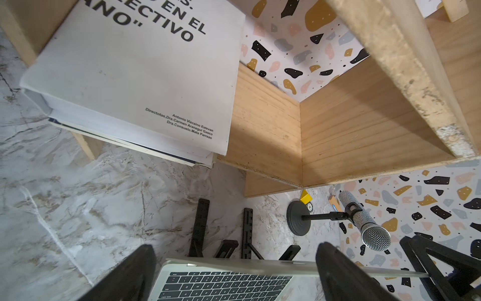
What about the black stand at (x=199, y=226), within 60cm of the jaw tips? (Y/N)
Y
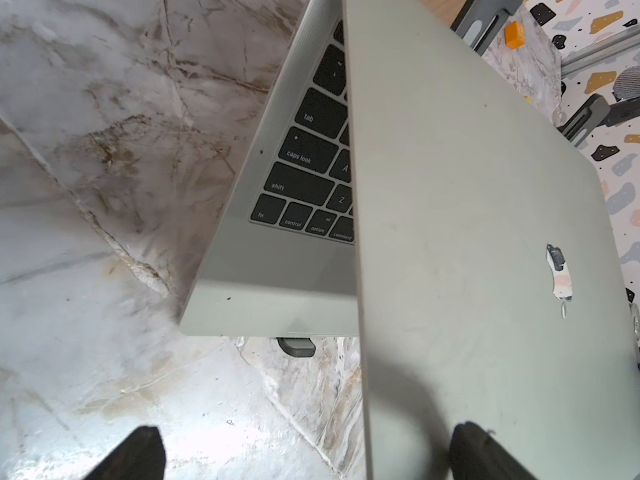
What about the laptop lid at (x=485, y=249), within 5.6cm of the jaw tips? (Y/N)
N
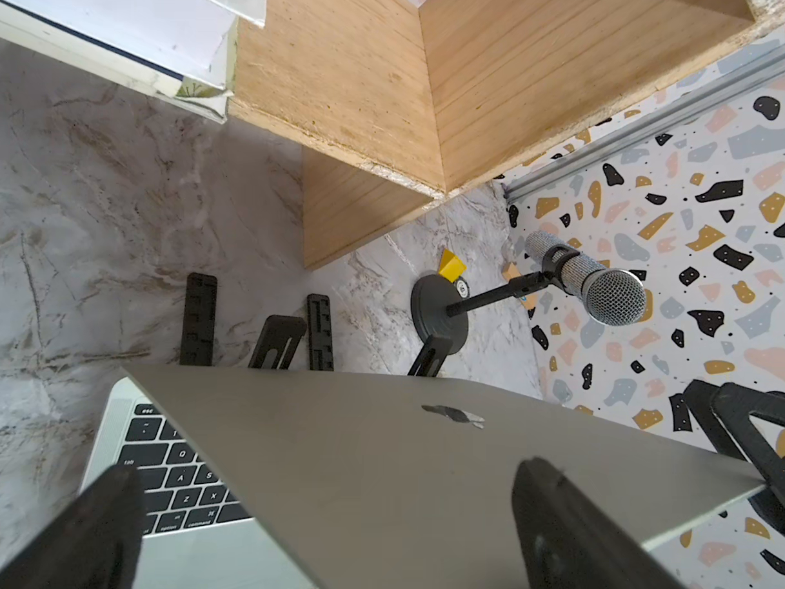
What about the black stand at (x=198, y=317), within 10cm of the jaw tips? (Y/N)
N
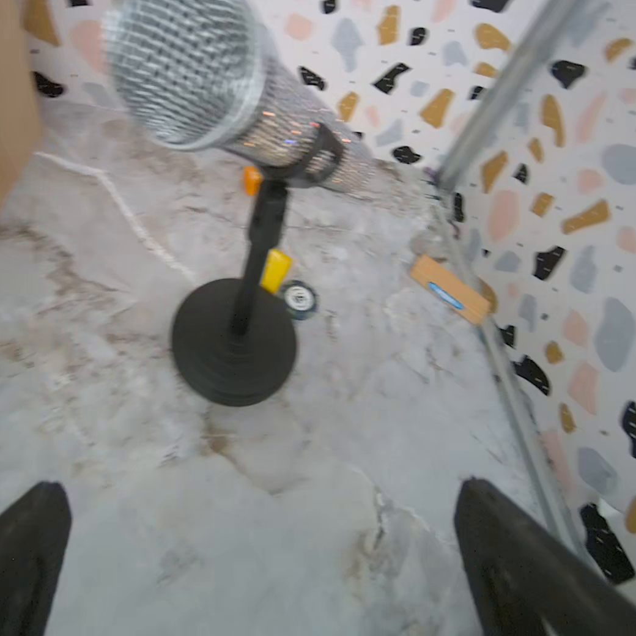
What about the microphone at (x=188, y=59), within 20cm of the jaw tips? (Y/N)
Y
